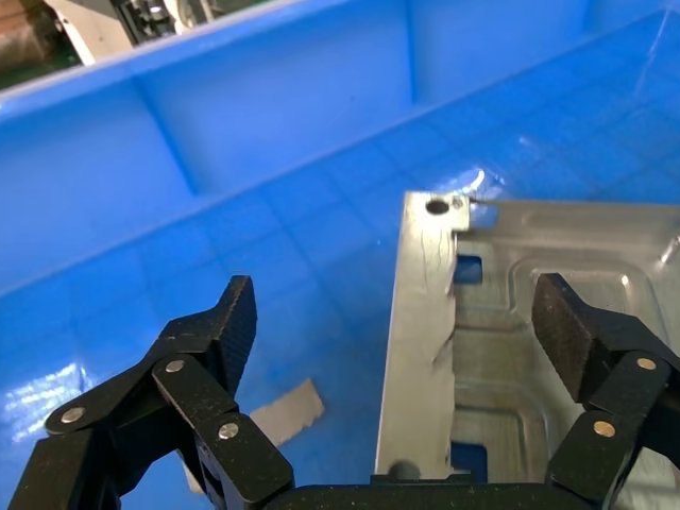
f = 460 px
Which object lies further away from the lens, the surface at x=232, y=261 or the surface at x=566, y=114?
(1) the surface at x=566, y=114
(2) the surface at x=232, y=261
-> 1
Please estimate how far the surface at x=125, y=129 lies from the surface at x=566, y=114.
(1) 0.17 m
(2) 0.52 m
(3) 0.29 m
(4) 0.09 m
-> 3
which one is more distant the surface at x=664, y=179 or the surface at x=492, y=54
(1) the surface at x=664, y=179
(2) the surface at x=492, y=54
-> 2
Which has the lower depth value, the surface at x=578, y=129 or the surface at x=125, y=129?
(1) the surface at x=125, y=129
(2) the surface at x=578, y=129
-> 1
